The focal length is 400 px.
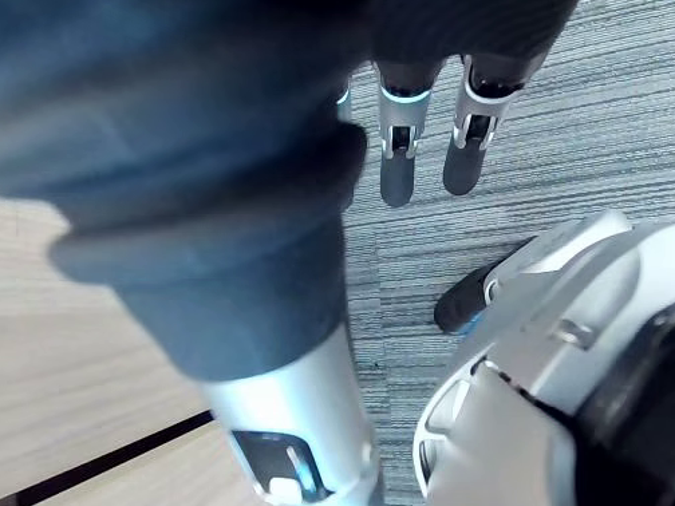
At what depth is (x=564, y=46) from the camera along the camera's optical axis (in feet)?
1.873

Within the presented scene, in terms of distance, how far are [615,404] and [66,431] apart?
0.308m

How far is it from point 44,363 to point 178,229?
11.15 inches

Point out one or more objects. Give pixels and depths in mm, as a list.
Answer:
- striped carpet (627, 105): 541 mm

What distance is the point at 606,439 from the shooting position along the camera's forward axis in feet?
0.323

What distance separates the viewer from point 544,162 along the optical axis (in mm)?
566

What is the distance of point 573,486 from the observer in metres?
0.090

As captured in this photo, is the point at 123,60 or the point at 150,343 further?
the point at 150,343

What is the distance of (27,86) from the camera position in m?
0.034

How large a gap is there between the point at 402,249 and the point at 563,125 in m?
0.272

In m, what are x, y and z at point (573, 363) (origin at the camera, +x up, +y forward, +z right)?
(-0.033, 0.117, 0.070)

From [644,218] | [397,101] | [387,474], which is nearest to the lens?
[397,101]

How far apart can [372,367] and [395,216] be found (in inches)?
9.34

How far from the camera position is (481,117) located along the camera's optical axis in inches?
5.26

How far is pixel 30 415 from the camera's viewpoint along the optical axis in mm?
243

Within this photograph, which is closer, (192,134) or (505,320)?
(192,134)

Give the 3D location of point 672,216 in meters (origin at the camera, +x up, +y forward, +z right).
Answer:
(0.046, 0.512, 0.426)

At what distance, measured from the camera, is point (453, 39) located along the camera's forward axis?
0.218 ft
